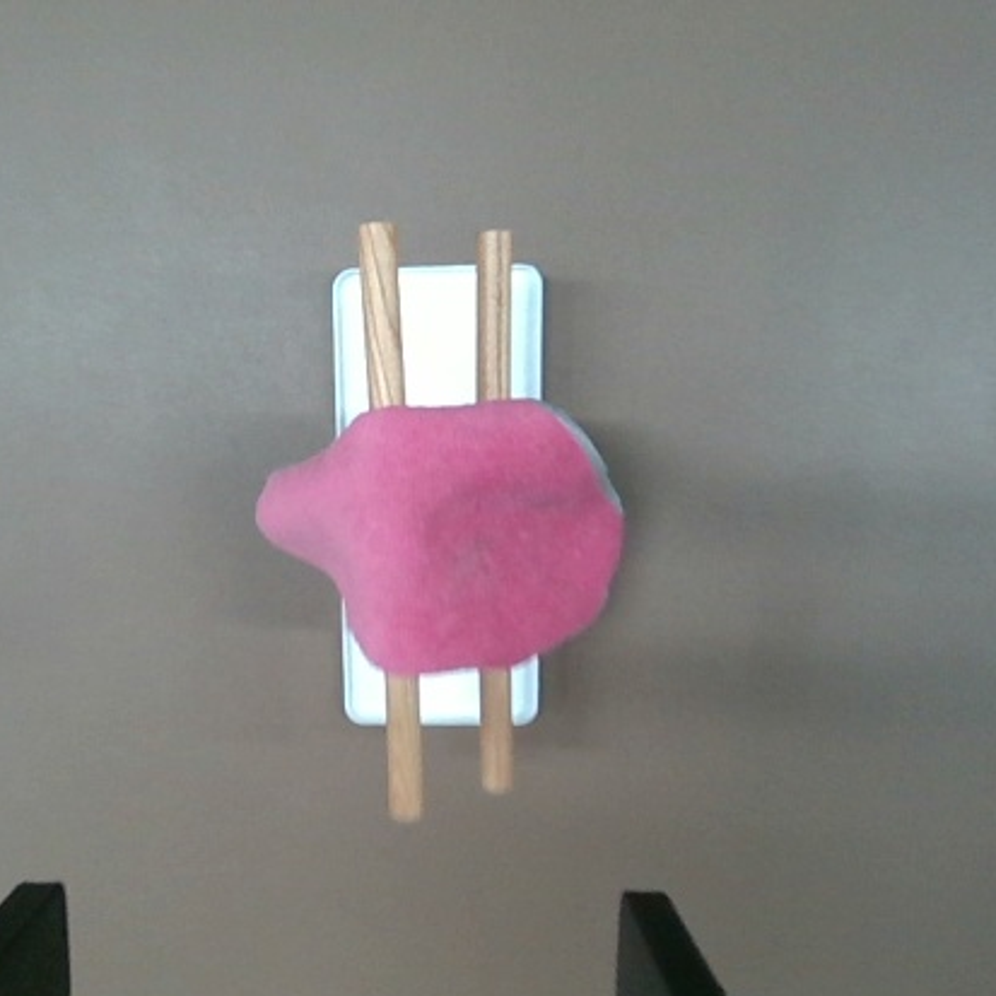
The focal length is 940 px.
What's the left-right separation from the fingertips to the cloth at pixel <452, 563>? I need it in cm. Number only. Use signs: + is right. +2.9
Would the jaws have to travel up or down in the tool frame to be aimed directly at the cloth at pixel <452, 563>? up
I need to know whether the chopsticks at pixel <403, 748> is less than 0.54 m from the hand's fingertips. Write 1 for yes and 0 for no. 1
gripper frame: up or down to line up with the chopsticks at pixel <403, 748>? down
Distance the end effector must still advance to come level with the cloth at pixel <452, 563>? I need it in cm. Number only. 21.9
